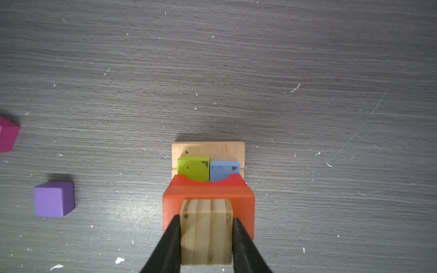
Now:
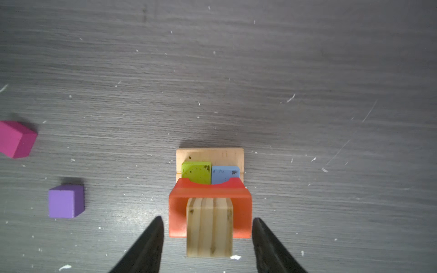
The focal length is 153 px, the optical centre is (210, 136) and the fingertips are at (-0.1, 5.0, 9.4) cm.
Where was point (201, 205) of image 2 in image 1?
[196, 208]
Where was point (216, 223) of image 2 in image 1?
[213, 229]
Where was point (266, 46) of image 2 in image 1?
[270, 29]
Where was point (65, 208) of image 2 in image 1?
[53, 207]
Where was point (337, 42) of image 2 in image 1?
[347, 26]
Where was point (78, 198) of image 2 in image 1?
[67, 196]
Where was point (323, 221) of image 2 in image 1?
[326, 217]
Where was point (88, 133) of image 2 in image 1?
[76, 126]
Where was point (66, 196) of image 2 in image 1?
[54, 194]
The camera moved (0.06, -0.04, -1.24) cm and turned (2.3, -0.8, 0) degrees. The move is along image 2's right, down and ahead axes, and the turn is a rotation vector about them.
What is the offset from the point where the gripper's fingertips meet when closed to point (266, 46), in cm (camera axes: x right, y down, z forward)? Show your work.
Match in image 1: (270, 29)
Lens distortion: small
With the camera's turn undone = (270, 29) rotated by (-2.3, 0.8, 0) degrees = (271, 37)
Disparity in y = 37 − 46 = -9 px, too small to triangulate
Estimated depth ≈ 17.3 cm
Right of the camera ≈ 6.4 cm
Down from the camera ≈ -9.7 cm
Offset = (right, down, depth) − fingertips = (6.4, -9.7, 17.3) − (-0.1, 5.0, 9.4) = (6.5, -14.7, 7.9) cm
Would closing now pinch that exact spot? no
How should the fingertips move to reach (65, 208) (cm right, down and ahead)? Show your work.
Match in image 1: (53, 207)
Lens distortion: small
With the camera's turn undone = (53, 207) rotated by (-2.3, 0.8, 0) degrees = (54, 214)
Disparity in x = 54 − 65 = -11 px
Pixels from centre = 54 − 210 = -156 px
Depth = (focal length × move right − pixels from centre × move ahead) / disparity = (153 × 0.06 − (-156) × (-1.24)) / (-11) = (9.18 − 193.44) / (-11) = -184.26 / (-11) = 16.8 cm
Right of the camera ≈ -16.0 cm
Down from the camera ≈ 7.4 cm
Offset = (right, down, depth) − fingertips = (-16.0, 7.4, 16.8) − (-0.1, 5.0, 9.4) = (-15.9, 2.4, 7.4) cm
Would closing now pinch that exact spot? no
